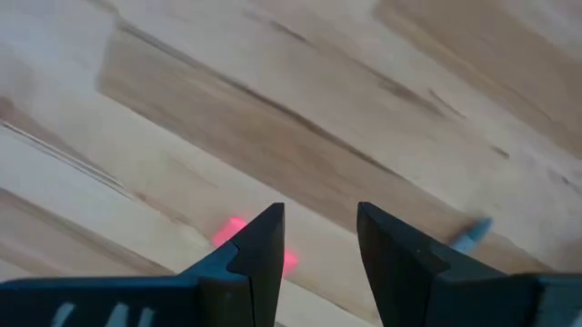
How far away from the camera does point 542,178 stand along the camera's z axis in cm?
15.4

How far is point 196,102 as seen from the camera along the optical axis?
0.495ft

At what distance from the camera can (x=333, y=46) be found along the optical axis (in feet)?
0.452

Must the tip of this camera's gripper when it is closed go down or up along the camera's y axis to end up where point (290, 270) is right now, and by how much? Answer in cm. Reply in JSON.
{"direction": "down", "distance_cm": 4.8}

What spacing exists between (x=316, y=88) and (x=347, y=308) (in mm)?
142

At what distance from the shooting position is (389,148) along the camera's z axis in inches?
6.04

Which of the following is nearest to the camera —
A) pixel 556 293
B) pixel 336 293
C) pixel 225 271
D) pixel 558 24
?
pixel 556 293

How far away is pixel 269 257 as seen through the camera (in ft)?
0.234

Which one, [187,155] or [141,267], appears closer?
[187,155]

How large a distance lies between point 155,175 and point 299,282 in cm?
11.0

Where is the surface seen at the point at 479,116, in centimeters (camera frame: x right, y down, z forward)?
(9.0, -2.4, 14.5)

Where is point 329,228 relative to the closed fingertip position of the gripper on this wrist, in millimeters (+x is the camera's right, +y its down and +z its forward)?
(8, 19, 64)

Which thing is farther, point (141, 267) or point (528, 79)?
point (141, 267)

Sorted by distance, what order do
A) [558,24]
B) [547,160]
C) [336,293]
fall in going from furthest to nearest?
[336,293], [547,160], [558,24]

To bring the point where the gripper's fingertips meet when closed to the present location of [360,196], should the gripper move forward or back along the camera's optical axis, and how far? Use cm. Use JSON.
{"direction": "forward", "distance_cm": 5.5}

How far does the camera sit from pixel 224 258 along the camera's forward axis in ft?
0.212

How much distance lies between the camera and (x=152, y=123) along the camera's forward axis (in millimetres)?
157

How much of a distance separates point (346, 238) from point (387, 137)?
64mm

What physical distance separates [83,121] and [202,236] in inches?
3.61

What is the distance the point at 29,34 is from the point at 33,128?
0.049 meters

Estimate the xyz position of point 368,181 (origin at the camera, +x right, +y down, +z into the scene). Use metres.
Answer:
(0.039, 0.009, 0.161)

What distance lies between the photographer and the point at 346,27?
0.135m

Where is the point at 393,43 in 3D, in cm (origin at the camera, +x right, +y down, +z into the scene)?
(4.4, -5.6, 13.6)

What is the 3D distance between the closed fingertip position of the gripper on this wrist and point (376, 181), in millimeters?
61

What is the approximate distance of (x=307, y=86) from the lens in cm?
14.5

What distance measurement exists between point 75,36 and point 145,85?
3.9 centimetres
